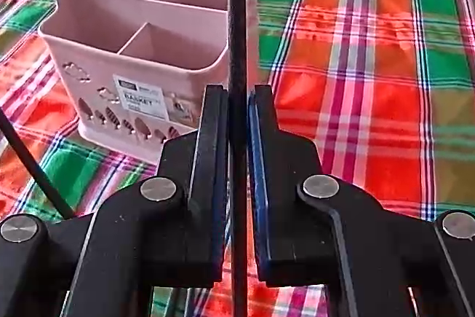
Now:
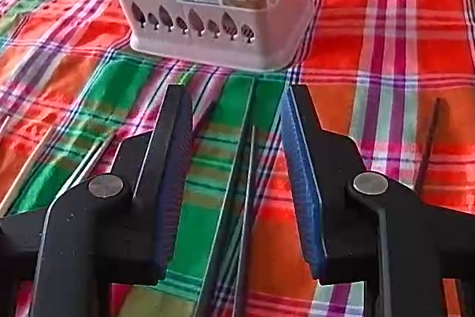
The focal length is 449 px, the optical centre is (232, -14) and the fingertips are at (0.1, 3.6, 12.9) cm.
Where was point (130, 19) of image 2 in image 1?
[78, 108]
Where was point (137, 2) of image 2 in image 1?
[84, 99]
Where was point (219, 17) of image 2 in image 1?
[165, 128]
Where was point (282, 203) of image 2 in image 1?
out of view
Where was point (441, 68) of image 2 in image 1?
[388, 194]
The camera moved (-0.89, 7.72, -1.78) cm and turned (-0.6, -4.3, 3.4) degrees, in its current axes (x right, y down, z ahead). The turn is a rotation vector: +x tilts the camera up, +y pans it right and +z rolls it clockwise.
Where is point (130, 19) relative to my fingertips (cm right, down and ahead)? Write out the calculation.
Match in image 1: (78, 108)
Lens distortion: too large to triangulate
Depth by eye ≈ 37.2 cm
Right of the camera ≈ -8.6 cm
Down from the camera ≈ 2.7 cm
Offset = (right, down, depth) - fingertips = (-8.6, 2.7, 37.2) - (0.1, 3.6, 12.9) = (-8.7, -0.9, 24.3) cm
Would closing now pinch that exact spot? no
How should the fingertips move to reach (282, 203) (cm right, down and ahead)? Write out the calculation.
Match in image 1: out of view, so can't triangulate
Depth by eye ≈ 23.2 cm
Right of the camera ≈ 2.8 cm
Down from the camera ≈ 12.2 cm
Offset = (right, down, depth) - fingertips = (2.8, 12.2, 23.2) - (0.1, 3.6, 12.9) = (2.7, 8.6, 10.3) cm
Would closing now pinch that exact spot? no
